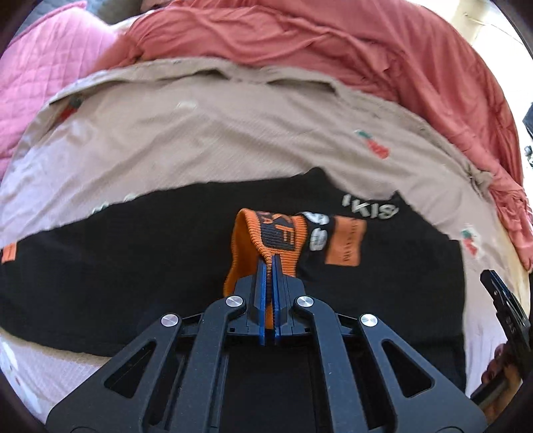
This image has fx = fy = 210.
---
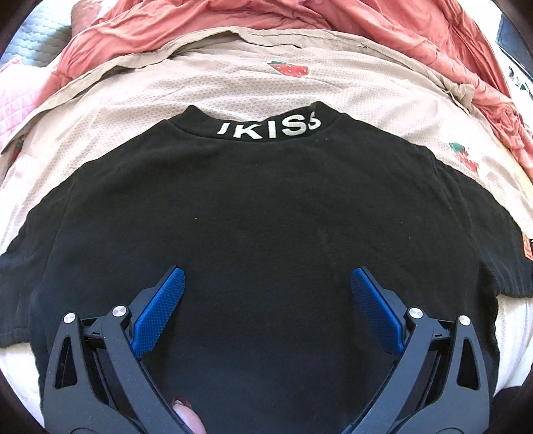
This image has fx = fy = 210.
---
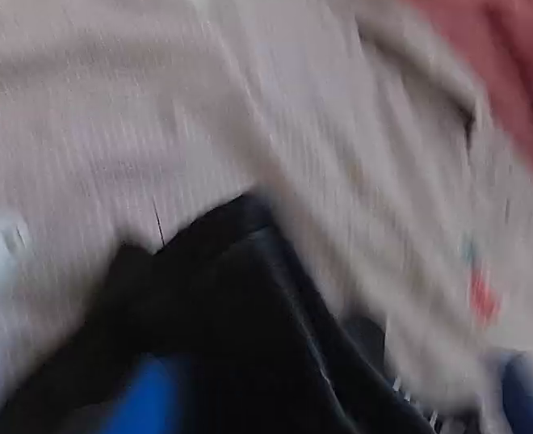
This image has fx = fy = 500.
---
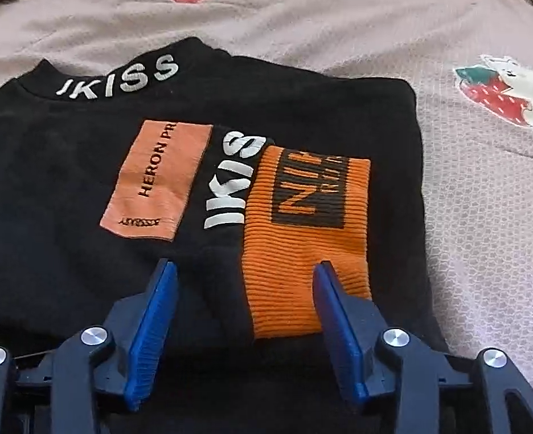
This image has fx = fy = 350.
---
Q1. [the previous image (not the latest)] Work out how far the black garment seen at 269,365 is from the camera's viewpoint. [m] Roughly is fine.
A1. 0.11

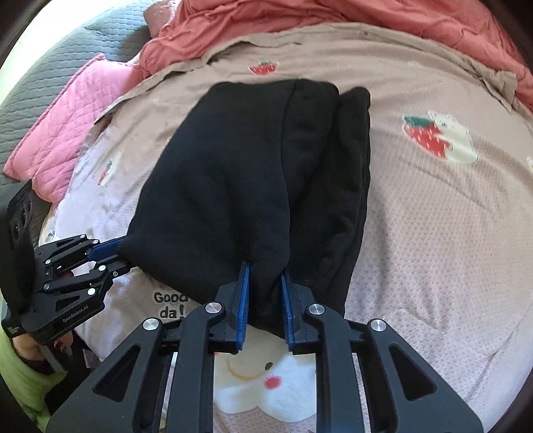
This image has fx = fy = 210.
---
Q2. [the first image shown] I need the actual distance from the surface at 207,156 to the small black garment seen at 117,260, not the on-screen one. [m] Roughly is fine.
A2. 0.15

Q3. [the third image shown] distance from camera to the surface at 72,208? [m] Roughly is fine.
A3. 0.19

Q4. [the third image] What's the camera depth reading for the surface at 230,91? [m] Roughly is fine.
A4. 0.25

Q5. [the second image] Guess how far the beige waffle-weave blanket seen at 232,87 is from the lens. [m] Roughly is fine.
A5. 0.20

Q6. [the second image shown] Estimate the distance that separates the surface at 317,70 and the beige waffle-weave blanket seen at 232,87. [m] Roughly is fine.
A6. 0.13

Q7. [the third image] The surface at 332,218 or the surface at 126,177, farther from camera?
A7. surface at 332,218

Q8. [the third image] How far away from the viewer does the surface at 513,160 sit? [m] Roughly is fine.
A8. 0.47

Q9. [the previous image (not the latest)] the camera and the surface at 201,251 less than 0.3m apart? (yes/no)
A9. Yes.

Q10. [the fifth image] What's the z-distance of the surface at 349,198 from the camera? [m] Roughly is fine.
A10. 0.13

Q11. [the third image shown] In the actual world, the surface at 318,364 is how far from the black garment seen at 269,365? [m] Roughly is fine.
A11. 0.01

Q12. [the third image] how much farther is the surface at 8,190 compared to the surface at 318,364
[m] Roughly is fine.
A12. 0.07

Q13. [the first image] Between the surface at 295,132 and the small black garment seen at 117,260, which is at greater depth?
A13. surface at 295,132

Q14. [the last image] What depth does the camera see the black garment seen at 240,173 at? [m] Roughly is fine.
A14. 0.14

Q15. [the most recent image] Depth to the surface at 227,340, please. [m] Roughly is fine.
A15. 0.06

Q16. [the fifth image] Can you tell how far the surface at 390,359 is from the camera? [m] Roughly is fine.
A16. 0.05

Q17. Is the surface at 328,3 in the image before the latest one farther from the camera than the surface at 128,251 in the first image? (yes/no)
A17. Yes.

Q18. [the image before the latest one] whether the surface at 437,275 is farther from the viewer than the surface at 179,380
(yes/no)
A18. Yes.

